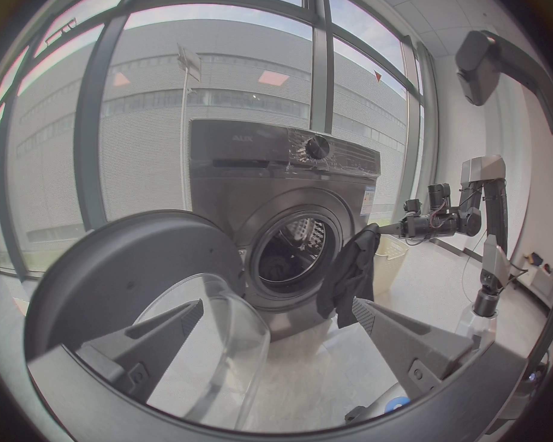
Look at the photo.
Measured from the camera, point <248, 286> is 44.8 cm away.
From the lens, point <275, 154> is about 33.1 cm away.
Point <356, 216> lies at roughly 51.7 cm from the camera.
